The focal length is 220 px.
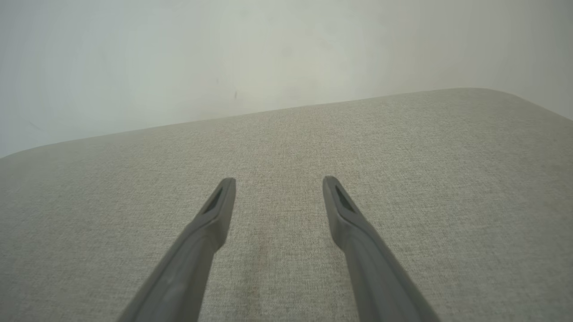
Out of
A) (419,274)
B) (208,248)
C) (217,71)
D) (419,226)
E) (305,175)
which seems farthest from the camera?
(217,71)

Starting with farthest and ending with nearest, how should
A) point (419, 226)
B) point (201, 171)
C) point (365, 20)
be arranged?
point (365, 20), point (201, 171), point (419, 226)

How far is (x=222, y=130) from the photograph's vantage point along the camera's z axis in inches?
12.09

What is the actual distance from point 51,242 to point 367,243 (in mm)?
248

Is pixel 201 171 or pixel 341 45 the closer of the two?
pixel 201 171

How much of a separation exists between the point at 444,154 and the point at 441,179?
39mm

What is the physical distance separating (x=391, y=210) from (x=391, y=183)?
30 mm

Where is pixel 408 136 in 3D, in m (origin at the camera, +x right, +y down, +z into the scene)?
(0.126, -0.044, 0.226)

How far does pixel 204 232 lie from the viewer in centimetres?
7.9

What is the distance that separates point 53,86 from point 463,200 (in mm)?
821

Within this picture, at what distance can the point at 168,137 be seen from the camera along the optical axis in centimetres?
31.7

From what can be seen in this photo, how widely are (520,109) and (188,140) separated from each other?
431mm

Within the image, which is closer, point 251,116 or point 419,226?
point 419,226

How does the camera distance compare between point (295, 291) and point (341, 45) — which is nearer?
point (295, 291)

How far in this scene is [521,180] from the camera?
0.161m

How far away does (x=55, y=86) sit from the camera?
1.647 feet

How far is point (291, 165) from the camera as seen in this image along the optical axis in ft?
0.683

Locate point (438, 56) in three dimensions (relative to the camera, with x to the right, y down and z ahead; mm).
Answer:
(318, -258, 449)

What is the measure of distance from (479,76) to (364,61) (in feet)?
0.863

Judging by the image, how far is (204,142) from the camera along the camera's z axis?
279 millimetres

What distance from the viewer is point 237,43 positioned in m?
0.449

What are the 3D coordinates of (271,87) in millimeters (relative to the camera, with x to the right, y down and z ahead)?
(-37, -208, 497)

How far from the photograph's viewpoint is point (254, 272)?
0.133 metres
